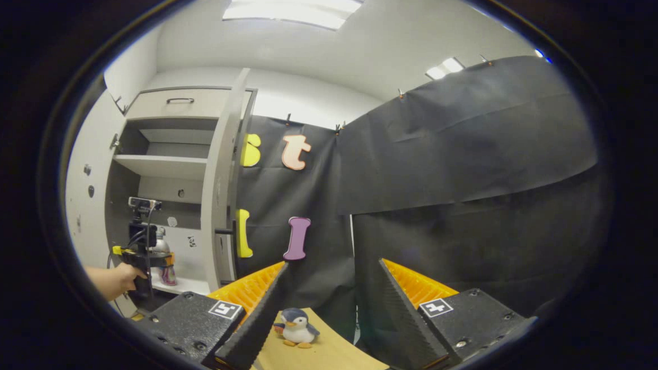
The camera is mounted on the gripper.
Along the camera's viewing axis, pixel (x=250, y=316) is 61 mm out.
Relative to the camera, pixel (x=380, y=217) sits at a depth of 888 mm.
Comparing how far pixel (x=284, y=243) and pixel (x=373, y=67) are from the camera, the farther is pixel (x=373, y=67).
